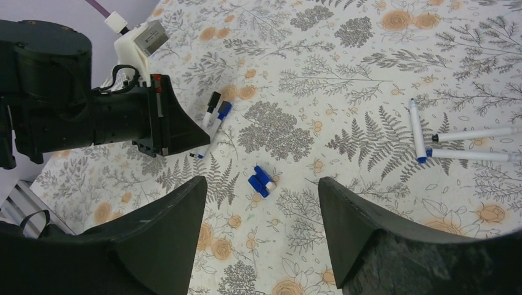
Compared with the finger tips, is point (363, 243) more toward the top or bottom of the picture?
bottom
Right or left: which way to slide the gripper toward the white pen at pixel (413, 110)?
right
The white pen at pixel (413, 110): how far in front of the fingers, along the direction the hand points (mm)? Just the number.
163
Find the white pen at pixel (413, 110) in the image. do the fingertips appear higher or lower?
lower
